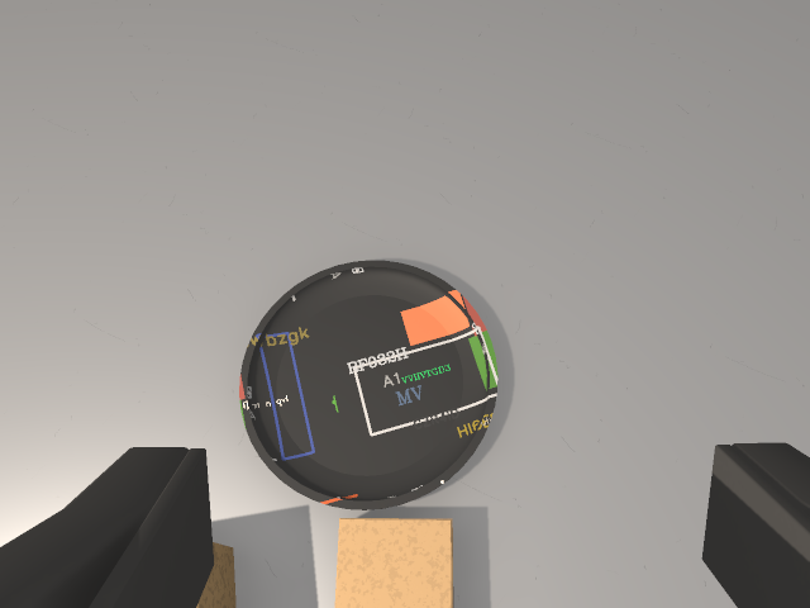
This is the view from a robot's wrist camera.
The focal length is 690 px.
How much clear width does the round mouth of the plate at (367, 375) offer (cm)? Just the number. 12.9
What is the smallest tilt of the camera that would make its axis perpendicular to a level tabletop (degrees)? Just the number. 24
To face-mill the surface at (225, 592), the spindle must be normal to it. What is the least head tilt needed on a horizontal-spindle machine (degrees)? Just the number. 0
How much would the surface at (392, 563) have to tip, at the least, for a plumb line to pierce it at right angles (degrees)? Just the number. 0
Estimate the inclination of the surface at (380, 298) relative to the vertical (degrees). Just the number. 87
